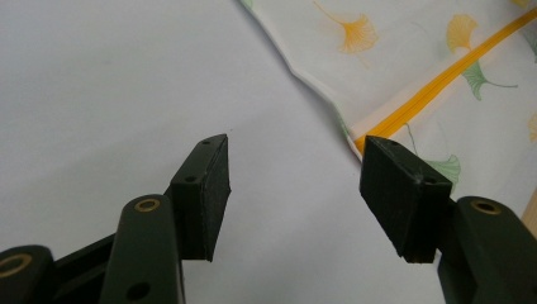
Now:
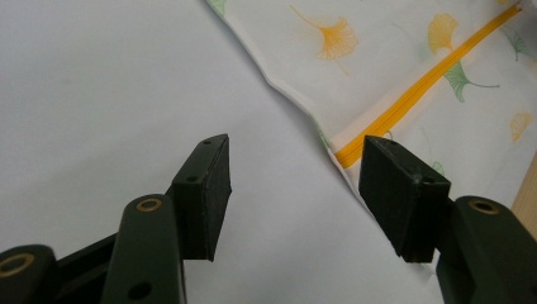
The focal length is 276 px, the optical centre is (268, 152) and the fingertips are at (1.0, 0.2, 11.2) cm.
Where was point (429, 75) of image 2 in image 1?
[448, 72]
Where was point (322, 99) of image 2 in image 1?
[343, 89]
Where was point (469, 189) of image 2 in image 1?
[484, 186]
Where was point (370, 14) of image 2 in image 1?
[390, 12]
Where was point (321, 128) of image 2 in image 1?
[341, 116]
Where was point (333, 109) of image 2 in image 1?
[353, 99]
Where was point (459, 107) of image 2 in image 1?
[476, 104]
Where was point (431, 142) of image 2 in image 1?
[447, 137]
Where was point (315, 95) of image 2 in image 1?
[337, 86]
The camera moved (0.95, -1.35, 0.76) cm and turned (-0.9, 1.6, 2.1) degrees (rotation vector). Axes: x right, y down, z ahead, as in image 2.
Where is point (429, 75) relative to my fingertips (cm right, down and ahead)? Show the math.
In image 1: (448, 72)
Lens distortion: small
Without the rotation = (448, 72) rotated by (0.9, -1.6, -2.1) degrees = (435, 62)
Parallax in y = 62 - 75 = -13 px
Pixels from centre = 62 - 152 = -90 px
Depth = (focal length * move down - pixels from centre * move ahead) / parallax = (276 * (-1.35) - (-90) * 0.76) / (-13) = (-372.6 - (-68.4)) / (-13) = -304.2 / (-13) = 23.4 cm
Right of the camera ~ 13.8 cm
Down from the camera ~ -6.6 cm
Offset = (right, down, depth) - fingertips = (13.8, -6.6, 23.4) - (1.0, 0.2, 11.2) = (12.8, -6.8, 12.2) cm
Would closing now pinch that exact spot? no
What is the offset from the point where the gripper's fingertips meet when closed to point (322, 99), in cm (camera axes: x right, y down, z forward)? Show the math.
In image 1: (343, 89)
Lens distortion: small
Without the rotation = (343, 89) rotated by (0.9, -1.6, -2.1) degrees = (333, 82)
Parallax in y = 82 - 99 = -17 px
Pixels from centre = 82 - 152 = -70 px
Depth = (focal length * move down - pixels from centre * move ahead) / parallax = (276 * (-1.35) - (-70) * 0.76) / (-17) = (-372.6 - (-53.2)) / (-17) = -319.4 / (-17) = 18.8 cm
Right of the camera = (x - centre x) * depth / focal length = (322 - 268) * 18.8 / 276 = 3.7 cm
Down from the camera = (y - centre y) * depth / focal length = (99 - 152) * 18.8 / 276 = -3.6 cm
Offset = (right, down, depth) - fingertips = (3.7, -3.6, 18.8) - (1.0, 0.2, 11.2) = (2.7, -3.8, 7.6) cm
Would closing now pinch that exact spot? no
